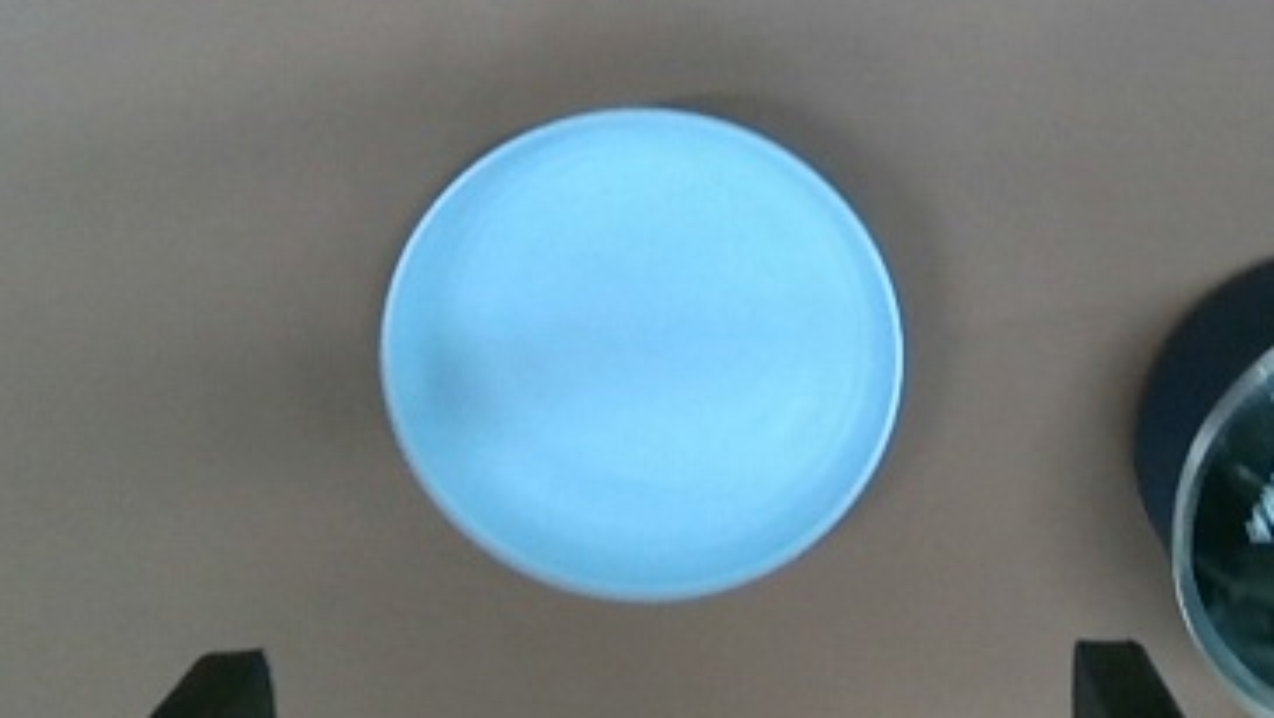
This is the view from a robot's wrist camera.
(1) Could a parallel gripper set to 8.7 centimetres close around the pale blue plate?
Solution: No
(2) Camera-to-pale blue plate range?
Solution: The camera is 53.4 centimetres from the pale blue plate.
